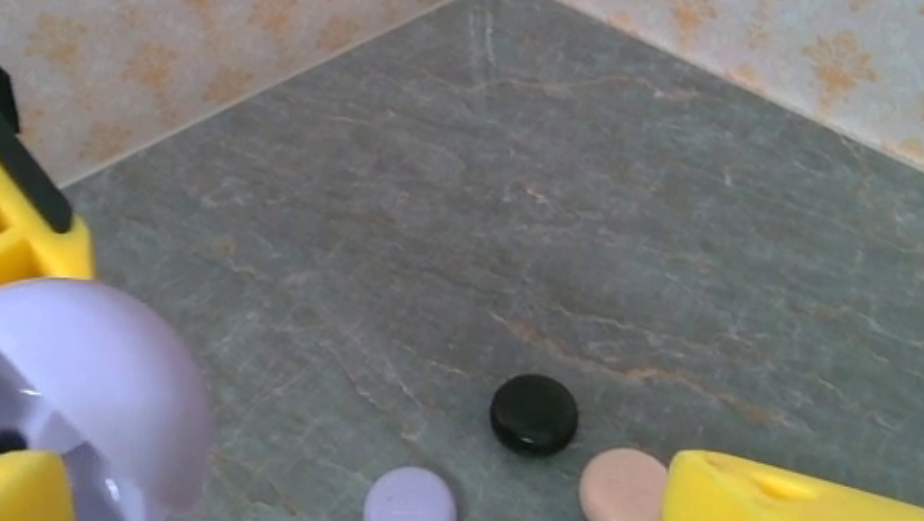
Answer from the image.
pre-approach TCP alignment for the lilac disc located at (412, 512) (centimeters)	right: 2.5, down: 24.2
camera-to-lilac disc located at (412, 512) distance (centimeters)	38.9
